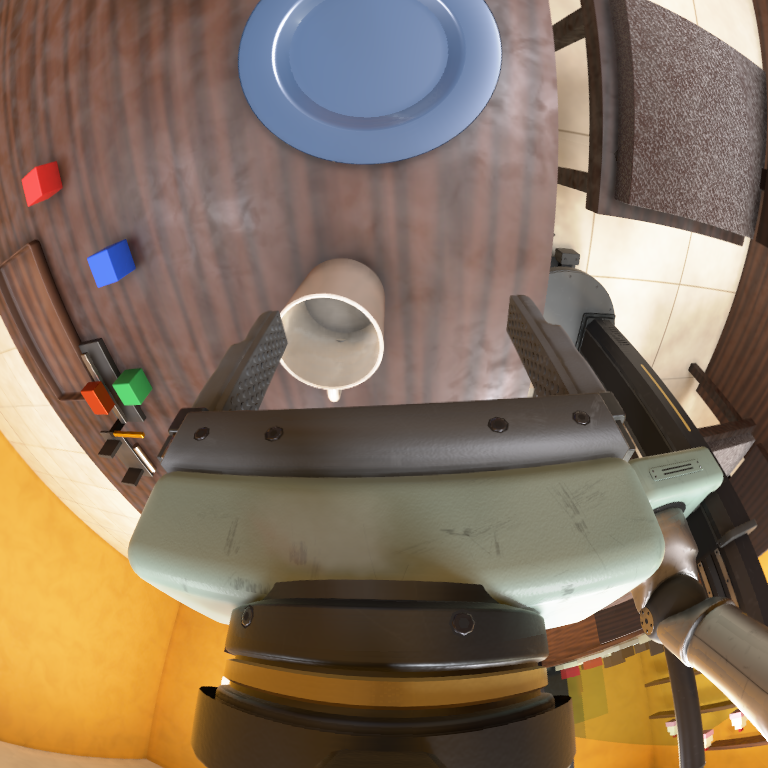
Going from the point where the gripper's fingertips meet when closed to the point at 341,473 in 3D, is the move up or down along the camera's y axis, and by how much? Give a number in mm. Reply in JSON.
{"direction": "down", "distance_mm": 50}

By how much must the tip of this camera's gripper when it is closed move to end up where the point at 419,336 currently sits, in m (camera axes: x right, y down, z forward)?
(0.034, -0.020, 0.206)

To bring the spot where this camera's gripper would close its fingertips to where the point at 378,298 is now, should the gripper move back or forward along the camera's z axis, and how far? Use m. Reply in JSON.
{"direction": "forward", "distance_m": 0.126}

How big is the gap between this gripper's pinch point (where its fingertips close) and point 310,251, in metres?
0.19

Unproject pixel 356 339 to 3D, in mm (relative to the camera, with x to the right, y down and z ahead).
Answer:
(-28, -45, 345)

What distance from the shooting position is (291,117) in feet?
0.71

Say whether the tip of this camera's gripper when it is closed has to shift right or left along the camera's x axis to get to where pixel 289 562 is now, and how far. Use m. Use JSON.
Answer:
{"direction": "left", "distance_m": 0.021}

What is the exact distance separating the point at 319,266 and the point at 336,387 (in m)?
0.12

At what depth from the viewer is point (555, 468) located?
0.06 metres

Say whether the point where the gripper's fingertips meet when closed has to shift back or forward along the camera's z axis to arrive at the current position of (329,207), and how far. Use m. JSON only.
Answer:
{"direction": "forward", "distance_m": 0.121}

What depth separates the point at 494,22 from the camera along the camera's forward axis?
152 mm

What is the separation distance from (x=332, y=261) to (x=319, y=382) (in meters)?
0.11

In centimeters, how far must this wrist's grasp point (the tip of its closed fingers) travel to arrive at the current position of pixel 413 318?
19.7

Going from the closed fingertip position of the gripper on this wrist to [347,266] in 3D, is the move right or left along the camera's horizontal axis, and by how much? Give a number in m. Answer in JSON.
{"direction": "left", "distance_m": 0.038}

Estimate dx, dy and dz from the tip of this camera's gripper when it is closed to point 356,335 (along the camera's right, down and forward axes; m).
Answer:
(-0.034, -0.019, 0.190)

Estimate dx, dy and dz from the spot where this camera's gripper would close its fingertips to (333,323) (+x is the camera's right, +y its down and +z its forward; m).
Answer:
(-0.058, -0.032, 0.192)

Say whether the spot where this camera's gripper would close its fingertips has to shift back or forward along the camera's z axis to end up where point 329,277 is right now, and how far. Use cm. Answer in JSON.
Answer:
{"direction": "forward", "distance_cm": 10.4}

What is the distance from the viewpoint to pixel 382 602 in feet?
0.13

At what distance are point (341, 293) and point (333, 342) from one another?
0.349 ft

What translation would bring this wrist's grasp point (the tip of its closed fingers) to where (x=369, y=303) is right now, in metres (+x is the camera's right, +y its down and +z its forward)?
(-0.016, -0.031, 0.097)
